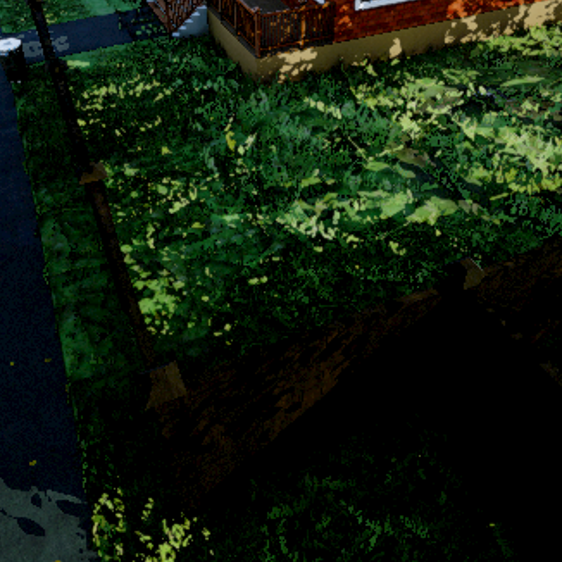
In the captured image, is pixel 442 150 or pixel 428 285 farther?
pixel 442 150

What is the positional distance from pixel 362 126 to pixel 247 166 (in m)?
2.58

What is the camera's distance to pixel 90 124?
1167 cm

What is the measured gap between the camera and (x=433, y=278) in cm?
847

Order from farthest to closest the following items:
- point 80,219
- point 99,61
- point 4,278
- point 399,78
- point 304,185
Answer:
point 99,61 > point 399,78 > point 304,185 > point 80,219 > point 4,278

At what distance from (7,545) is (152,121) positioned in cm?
826

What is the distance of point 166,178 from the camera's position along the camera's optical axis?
10311 millimetres

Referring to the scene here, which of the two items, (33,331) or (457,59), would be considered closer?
(33,331)

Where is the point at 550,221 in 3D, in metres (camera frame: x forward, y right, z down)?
(9.52, 4.61, -1.07)

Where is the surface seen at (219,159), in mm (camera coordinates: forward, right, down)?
(10731, -1227, -2460)

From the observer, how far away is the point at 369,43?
43.0 ft

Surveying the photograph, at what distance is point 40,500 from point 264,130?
7.96 meters

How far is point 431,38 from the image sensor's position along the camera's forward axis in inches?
544

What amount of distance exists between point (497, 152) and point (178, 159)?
6.40 m

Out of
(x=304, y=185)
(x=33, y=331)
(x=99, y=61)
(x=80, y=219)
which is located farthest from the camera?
(x=99, y=61)

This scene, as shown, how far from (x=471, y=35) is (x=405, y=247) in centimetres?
866

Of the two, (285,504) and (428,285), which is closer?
(285,504)

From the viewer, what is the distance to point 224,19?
44.6ft

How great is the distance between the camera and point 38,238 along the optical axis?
9.34m

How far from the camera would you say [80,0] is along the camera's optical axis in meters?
16.6

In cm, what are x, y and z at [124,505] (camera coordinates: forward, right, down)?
(643, -176, 248)

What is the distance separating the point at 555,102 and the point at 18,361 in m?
11.8

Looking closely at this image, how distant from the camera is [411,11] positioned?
1296cm
